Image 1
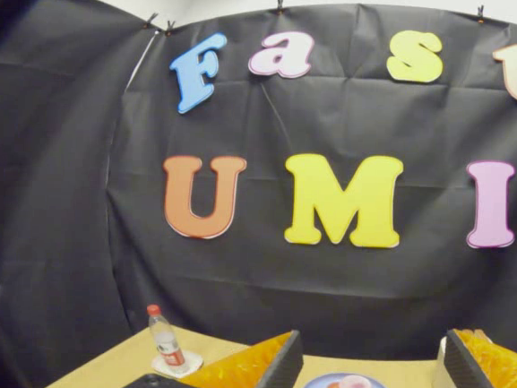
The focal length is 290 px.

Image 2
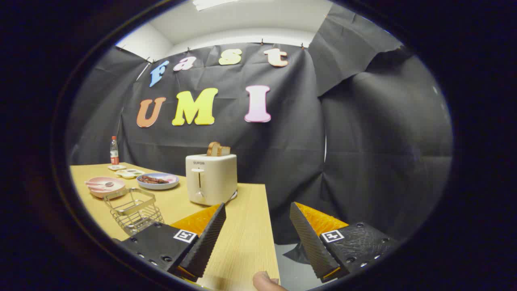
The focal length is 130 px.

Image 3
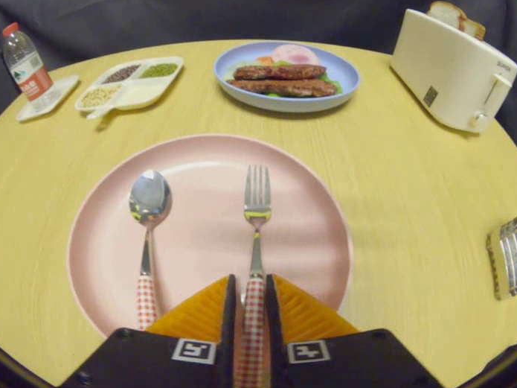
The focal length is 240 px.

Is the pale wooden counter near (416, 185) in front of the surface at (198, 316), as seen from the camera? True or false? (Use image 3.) False.
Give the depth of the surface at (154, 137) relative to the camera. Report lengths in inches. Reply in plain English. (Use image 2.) I'd estimate 29.5 inches.
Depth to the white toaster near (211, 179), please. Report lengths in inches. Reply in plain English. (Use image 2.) Close to 12.5 inches.
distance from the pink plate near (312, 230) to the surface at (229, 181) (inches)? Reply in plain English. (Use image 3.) roughly 3.2 inches
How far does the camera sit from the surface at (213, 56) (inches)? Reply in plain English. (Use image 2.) 32.5 inches from the camera.
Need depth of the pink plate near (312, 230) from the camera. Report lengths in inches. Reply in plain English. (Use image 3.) Approximately 6.8 inches.
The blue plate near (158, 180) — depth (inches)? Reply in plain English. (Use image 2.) Estimated at 15.4 inches.
